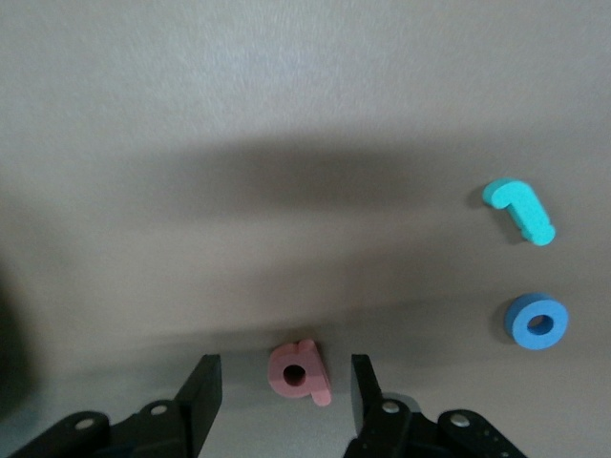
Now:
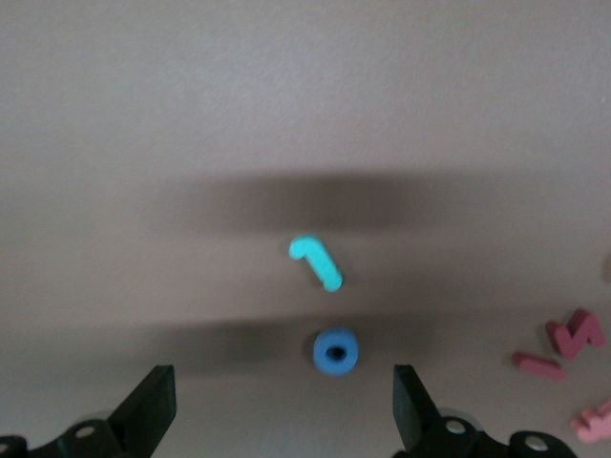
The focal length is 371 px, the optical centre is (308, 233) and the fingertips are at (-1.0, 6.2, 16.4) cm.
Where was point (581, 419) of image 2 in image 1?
out of view
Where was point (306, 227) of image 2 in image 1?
[506, 169]
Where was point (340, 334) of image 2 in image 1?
[544, 301]
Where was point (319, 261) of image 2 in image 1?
[528, 210]
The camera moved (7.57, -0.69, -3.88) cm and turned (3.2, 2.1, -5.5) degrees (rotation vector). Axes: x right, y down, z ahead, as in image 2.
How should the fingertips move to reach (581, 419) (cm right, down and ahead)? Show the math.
Same point in image 1: out of view, so can't triangulate
Depth by eye ≈ 21.9 cm
Right of the camera ≈ 16.3 cm
Down from the camera ≈ 11.1 cm
Offset = (right, down, depth) - fingertips = (16.3, 11.1, 21.9) - (-1.0, 6.2, 16.4) = (17.3, 4.9, 5.5) cm
Between the fingers? no
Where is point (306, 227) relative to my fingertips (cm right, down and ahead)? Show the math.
Same point in image 1: (506, 169)
Lens distortion: small
Corrected for the turn = (506, 169) rotated by (-3.2, -2.1, 5.5) degrees = (492, 209)
Disparity in x = 492 - 306 = 186 px
Pixels from centre = 492 - 308 = 184 px
Depth = (focal length × move right - pixels from centre × move ahead) / disparity = (371 × 7.57 - 184 × (-3.88)) / 186 = (2808.47 - (-713.92)) / 186 = 3522.39 / 186 = 18.9 cm
Right of the camera = (x - centre x) × depth / focal length = (306 - 308) × 18.9 / 371 = -0.1 cm
Down from the camera = (y - centre y) × depth / focal length = (227 - 233) × 18.9 / 371 = -0.3 cm
Offset = (right, down, depth) - fingertips = (-0.1, -0.3, 18.9) - (-1.0, 6.2, 16.4) = (0.9, -6.5, 2.5) cm
Between the fingers? no
